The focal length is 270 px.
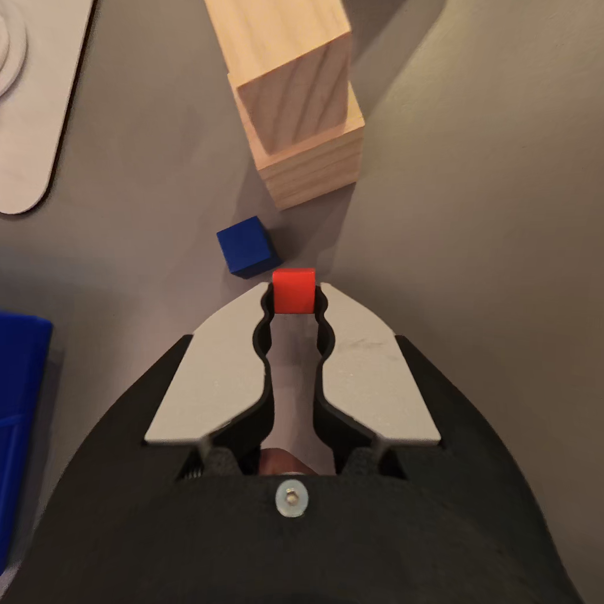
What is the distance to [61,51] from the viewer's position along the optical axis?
0.199 m

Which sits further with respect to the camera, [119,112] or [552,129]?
[119,112]

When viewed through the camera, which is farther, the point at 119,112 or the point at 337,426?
the point at 119,112

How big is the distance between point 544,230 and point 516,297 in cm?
4.0

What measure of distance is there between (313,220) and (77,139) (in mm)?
187

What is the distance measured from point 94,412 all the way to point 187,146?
0.196 metres

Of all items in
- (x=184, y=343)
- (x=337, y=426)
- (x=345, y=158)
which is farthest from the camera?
(x=345, y=158)

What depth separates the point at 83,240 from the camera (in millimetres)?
194

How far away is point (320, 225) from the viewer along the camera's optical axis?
172 millimetres

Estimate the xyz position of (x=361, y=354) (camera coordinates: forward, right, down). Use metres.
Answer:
(0.086, 0.019, 0.017)

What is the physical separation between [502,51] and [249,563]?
0.830 ft

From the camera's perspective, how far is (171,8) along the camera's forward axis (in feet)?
0.634

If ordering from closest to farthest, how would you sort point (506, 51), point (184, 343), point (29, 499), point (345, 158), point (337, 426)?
point (337, 426) < point (184, 343) < point (345, 158) < point (506, 51) < point (29, 499)

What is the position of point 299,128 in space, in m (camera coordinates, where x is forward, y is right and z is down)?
(0.116, -0.001, -0.072)

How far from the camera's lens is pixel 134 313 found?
0.186 meters

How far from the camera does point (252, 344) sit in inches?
3.48

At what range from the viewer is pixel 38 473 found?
0.618ft

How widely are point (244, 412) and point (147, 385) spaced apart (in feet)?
0.096

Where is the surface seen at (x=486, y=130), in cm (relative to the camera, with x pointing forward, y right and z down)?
(16.3, 10.6, -9.9)

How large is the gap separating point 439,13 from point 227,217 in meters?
0.175

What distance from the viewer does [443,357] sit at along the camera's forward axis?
0.522ft

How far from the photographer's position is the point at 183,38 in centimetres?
19.1
